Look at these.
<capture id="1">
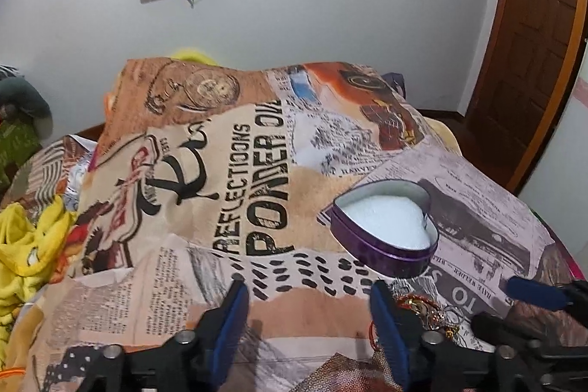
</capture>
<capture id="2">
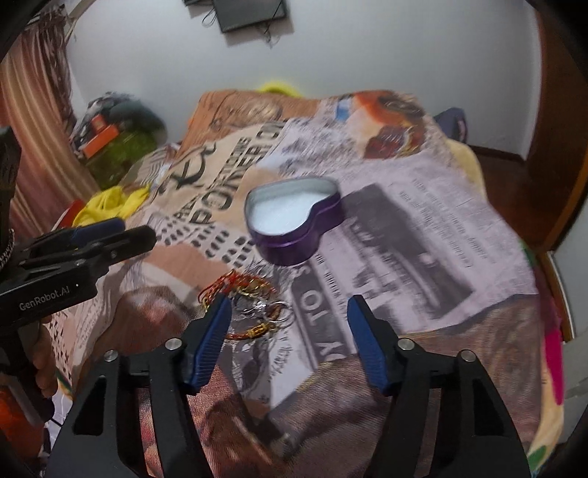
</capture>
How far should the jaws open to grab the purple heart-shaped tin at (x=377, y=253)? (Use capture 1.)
Somewhere near 8.8 centimetres.
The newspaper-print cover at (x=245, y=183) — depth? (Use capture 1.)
That's 28.1 centimetres.
